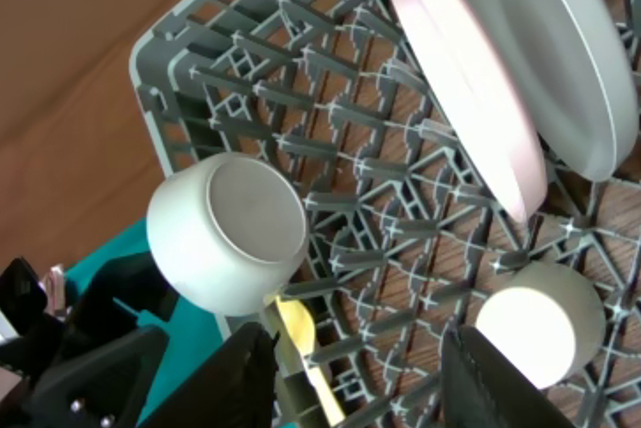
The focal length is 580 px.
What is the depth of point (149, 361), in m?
0.340
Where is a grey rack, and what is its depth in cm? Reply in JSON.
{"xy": [286, 39], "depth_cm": 56.1}
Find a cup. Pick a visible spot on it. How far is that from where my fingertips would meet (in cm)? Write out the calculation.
Where the fingertips would meet: at (353, 354), depth ≈ 9.5 cm
Cup: at (542, 321), depth ≈ 32.2 cm
Ahead = object depth - fingertip depth = 32.2 - 9.5 = 22.7 cm
Right of the fingertips ≈ 10.6 cm
Down from the fingertips ≈ 6.5 cm
Straight-line distance = √(ahead² + right² + down²) = √(22.7² + 10.6² + 6.5²) = 25.9 cm
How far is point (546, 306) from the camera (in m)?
0.322
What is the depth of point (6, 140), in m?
0.778
